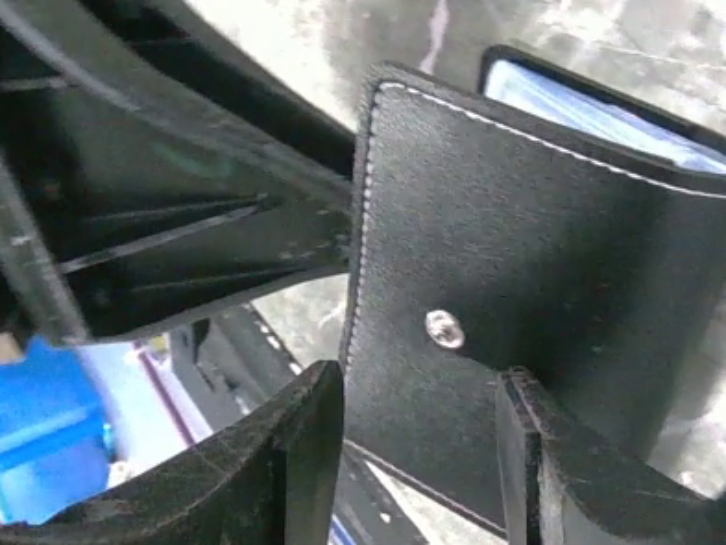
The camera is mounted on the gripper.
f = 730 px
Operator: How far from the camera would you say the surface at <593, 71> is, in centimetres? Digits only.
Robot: 15.1
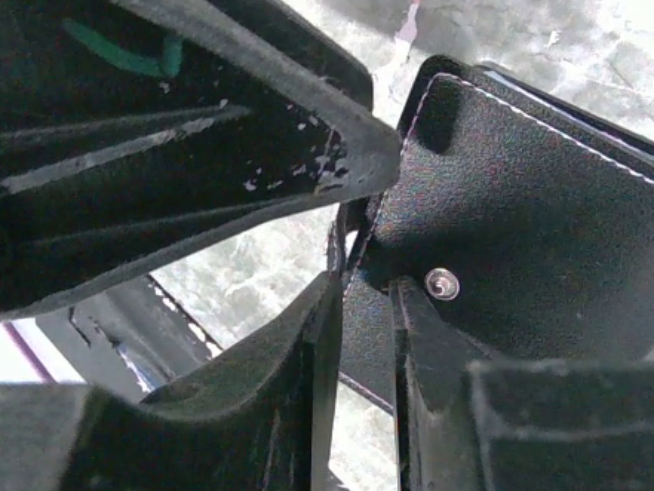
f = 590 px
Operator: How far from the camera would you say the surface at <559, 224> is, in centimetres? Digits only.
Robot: 12.3
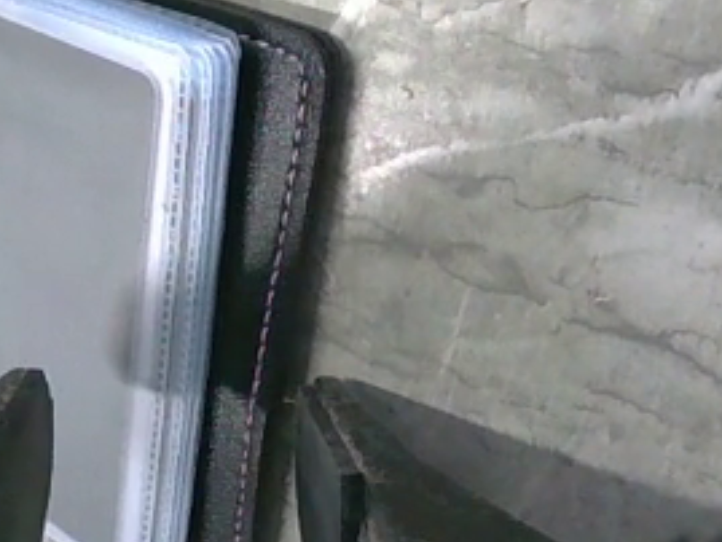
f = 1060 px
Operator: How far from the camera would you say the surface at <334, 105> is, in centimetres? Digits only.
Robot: 13.5
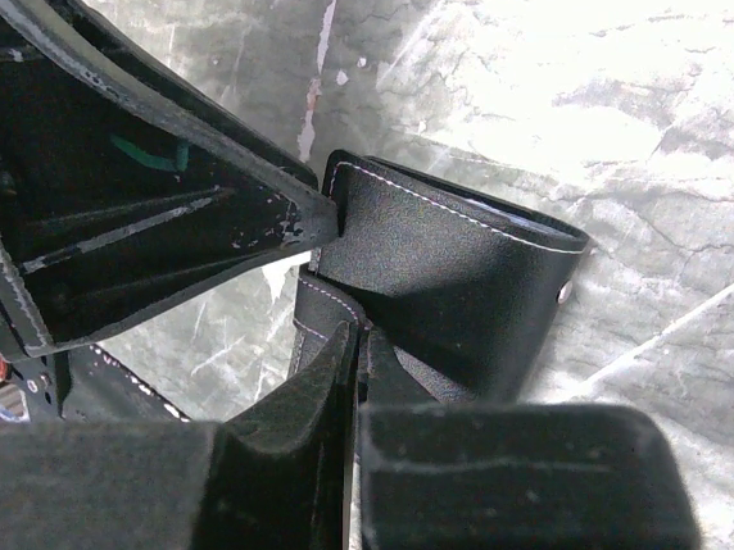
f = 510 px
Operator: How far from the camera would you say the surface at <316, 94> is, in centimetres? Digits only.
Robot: 16.3
